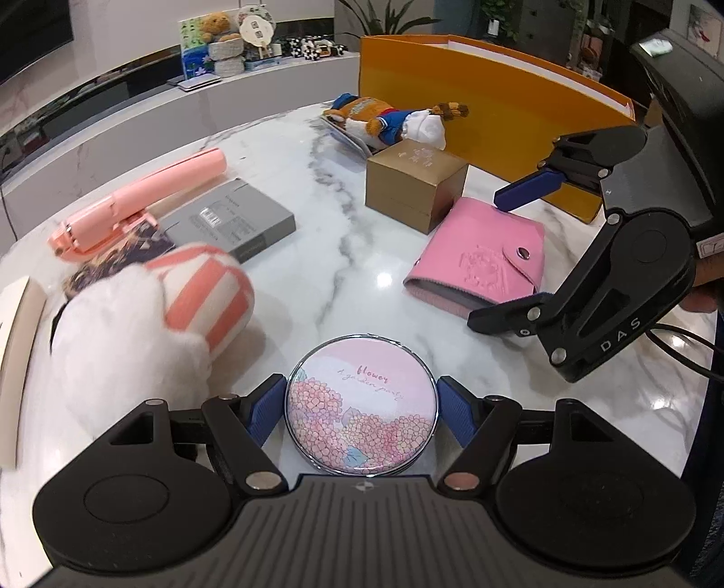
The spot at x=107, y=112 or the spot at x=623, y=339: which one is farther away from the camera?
spot at x=107, y=112
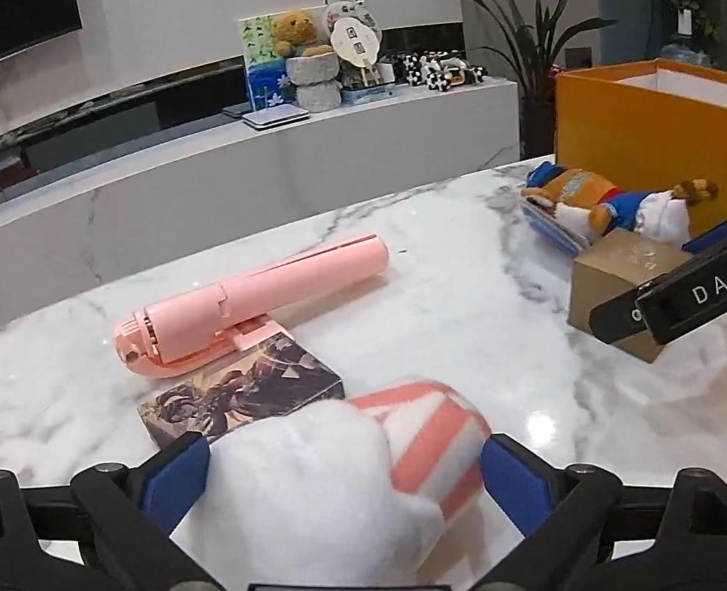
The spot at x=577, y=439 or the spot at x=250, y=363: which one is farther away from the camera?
spot at x=250, y=363
